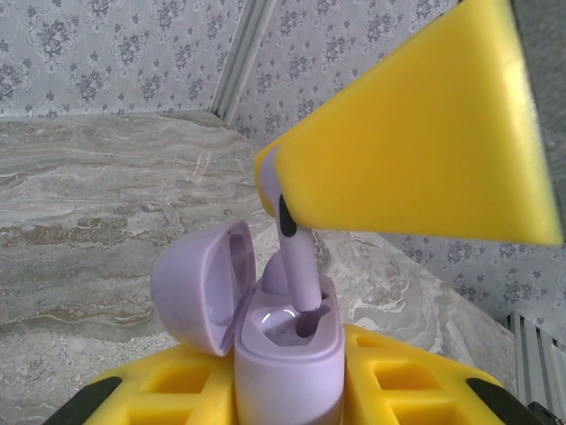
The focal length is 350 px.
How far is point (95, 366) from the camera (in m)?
0.26
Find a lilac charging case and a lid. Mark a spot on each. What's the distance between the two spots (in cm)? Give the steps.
Lilac charging case: pixel (210, 305), depth ≈ 6.2 cm
Lid: pixel (203, 274), depth ≈ 5.9 cm
Difference in the image plane ≈ 0.6 cm
Depth difference = 6.2 - 5.9 = 0.3 cm
Distance = √(difference in the image plane² + depth difference²) = √(0.6² + 0.3²) = 0.7 cm
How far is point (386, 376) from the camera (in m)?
0.07
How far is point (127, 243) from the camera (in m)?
0.37
